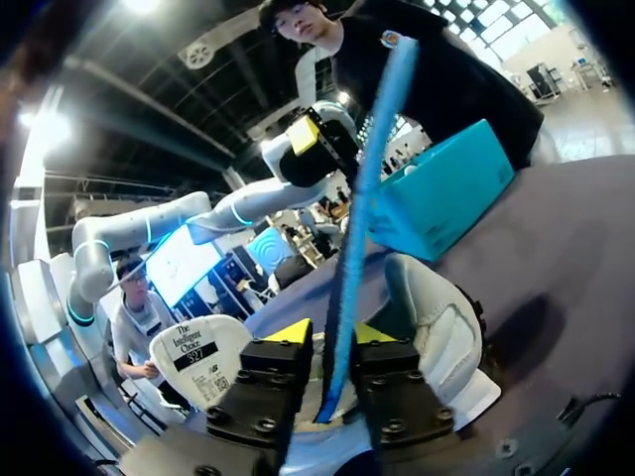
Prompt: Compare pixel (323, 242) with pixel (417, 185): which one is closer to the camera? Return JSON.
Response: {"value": "pixel (417, 185)"}

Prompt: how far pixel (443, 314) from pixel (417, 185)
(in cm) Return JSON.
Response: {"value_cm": 23.9}

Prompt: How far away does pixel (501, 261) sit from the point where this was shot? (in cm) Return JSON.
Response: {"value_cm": 18.7}

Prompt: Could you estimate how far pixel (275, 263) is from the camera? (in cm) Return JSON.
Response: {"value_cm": 324.0}

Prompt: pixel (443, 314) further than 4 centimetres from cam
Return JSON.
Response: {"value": true}

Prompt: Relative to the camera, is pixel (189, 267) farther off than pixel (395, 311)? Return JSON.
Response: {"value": true}

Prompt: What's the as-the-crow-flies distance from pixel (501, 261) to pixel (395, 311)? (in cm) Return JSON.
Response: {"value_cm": 17.1}

